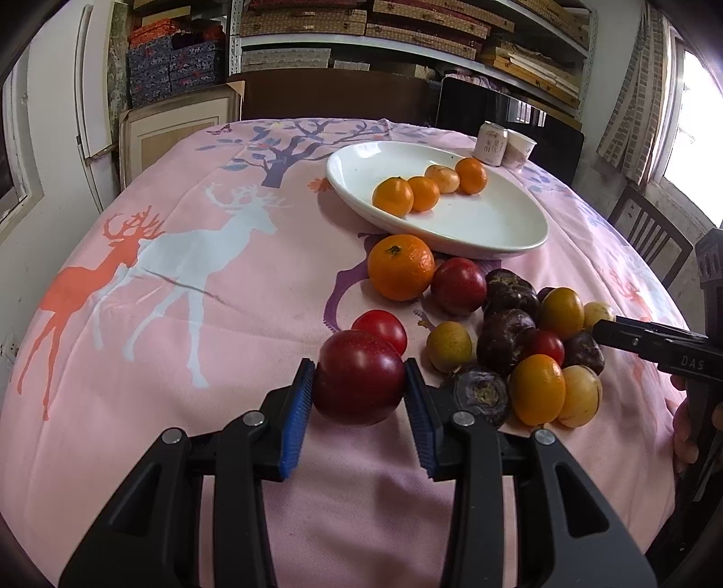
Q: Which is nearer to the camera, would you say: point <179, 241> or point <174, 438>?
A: Point <174, 438>.
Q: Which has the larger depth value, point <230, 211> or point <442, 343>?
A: Point <230, 211>.
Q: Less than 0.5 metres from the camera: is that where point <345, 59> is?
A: No.
